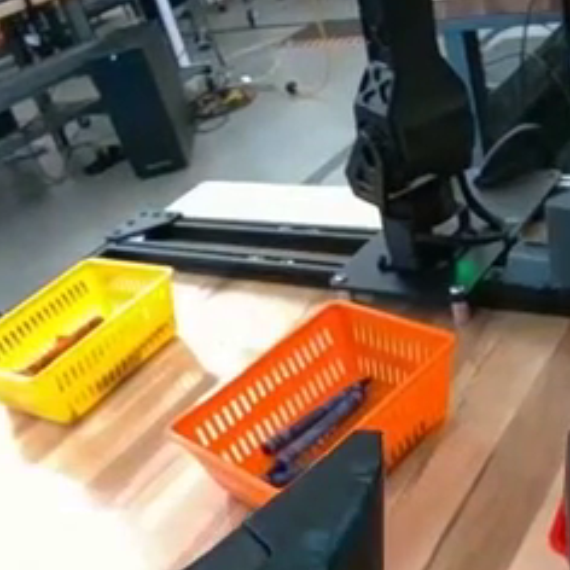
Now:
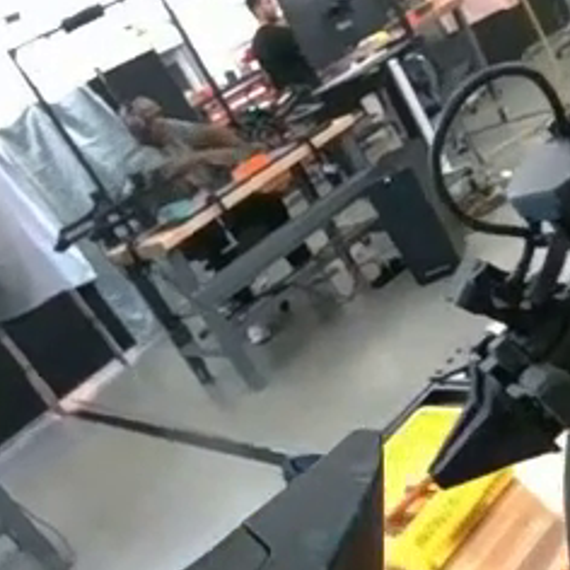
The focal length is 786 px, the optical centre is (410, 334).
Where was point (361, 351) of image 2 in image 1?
[65, 239]
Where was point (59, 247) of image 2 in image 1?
out of view
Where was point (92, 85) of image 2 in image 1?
out of view
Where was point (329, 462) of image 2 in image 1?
on the gripper
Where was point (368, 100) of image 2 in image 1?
out of view
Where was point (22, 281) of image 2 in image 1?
out of view
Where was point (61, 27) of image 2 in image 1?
out of view
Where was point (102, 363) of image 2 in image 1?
out of view
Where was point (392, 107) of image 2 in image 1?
out of view
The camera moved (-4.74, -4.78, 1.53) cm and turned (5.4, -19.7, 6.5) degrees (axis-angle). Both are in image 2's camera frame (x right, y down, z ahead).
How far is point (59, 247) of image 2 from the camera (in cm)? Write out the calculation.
In image 1: out of view, so can't triangulate
Estimated depth ≈ 410.3 cm
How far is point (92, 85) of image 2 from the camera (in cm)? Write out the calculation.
In image 1: out of view, so can't triangulate
Estimated depth ≈ 409.0 cm
